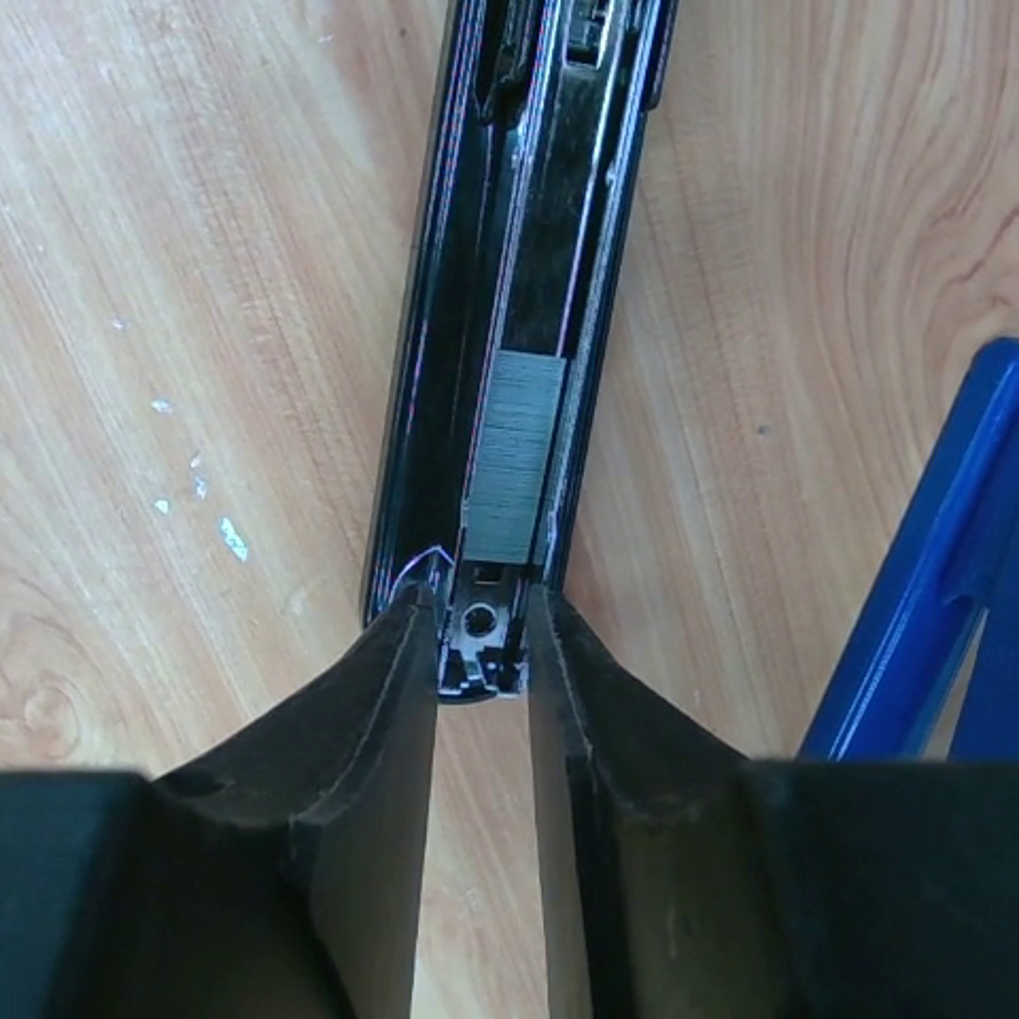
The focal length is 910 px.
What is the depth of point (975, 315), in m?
0.171
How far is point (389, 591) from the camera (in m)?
0.158
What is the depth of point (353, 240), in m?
0.152
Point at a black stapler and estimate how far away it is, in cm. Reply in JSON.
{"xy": [527, 213], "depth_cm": 14.1}
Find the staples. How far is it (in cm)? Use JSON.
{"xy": [521, 457], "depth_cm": 15.3}
